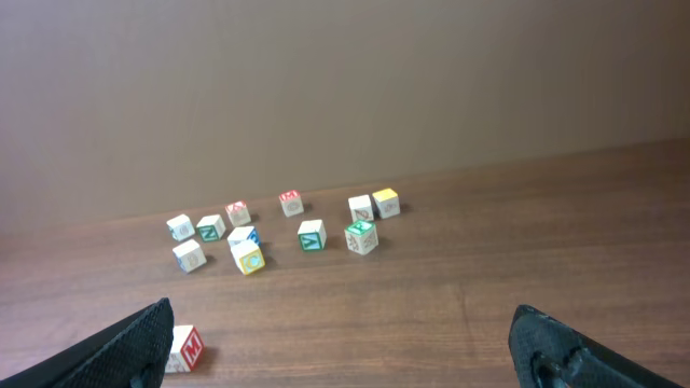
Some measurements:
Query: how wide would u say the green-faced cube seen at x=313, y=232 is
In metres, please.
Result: 0.04 m
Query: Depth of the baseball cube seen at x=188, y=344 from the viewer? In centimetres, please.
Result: 32 cm
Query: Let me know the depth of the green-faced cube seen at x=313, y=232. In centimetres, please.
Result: 46 cm
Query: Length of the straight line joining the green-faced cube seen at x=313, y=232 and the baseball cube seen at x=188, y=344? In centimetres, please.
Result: 19 cm
